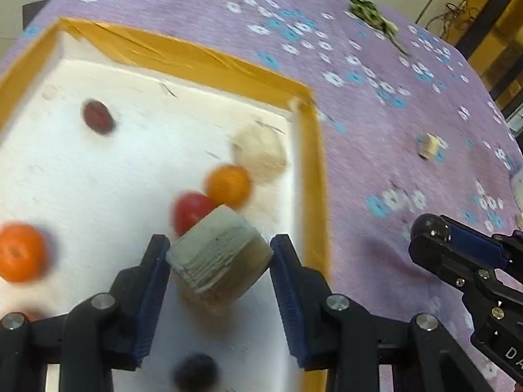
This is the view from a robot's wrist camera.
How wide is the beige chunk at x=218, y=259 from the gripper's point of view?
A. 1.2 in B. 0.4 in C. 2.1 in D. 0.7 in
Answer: A.
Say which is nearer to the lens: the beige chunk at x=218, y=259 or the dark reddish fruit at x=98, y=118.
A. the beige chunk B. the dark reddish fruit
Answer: A.
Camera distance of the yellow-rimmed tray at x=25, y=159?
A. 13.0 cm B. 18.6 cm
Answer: B.
